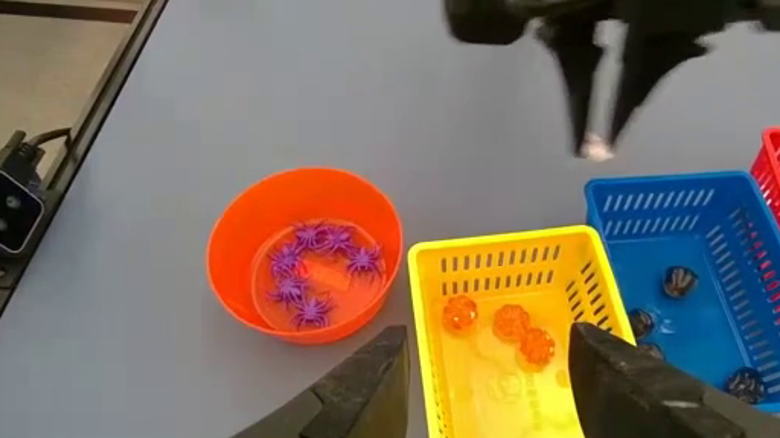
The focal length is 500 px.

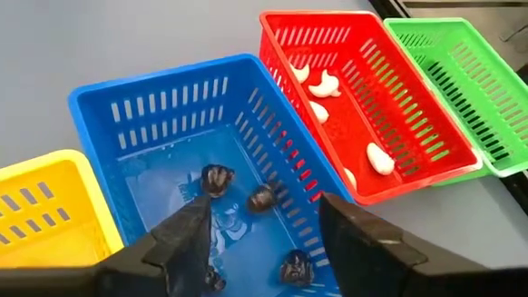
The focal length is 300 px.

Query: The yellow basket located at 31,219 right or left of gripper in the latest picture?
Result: Left.
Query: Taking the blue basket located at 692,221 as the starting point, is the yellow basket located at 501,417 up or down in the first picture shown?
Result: Down.
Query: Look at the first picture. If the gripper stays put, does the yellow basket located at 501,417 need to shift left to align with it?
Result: Yes.
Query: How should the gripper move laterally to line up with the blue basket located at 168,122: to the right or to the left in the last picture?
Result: Left.
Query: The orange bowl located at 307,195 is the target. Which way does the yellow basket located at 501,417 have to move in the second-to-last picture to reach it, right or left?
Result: Left.
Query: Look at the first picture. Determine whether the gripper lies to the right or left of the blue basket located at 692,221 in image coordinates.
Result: Left.
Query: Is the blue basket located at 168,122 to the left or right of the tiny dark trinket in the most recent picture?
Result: Left.
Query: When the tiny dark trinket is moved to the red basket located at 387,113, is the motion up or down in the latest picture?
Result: Up.
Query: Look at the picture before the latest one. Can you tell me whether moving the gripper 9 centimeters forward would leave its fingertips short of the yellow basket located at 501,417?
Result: Yes.
